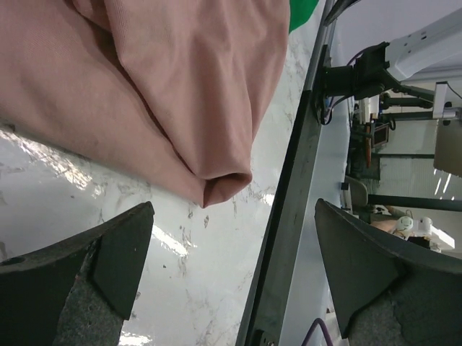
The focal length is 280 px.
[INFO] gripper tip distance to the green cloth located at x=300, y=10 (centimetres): 32.2
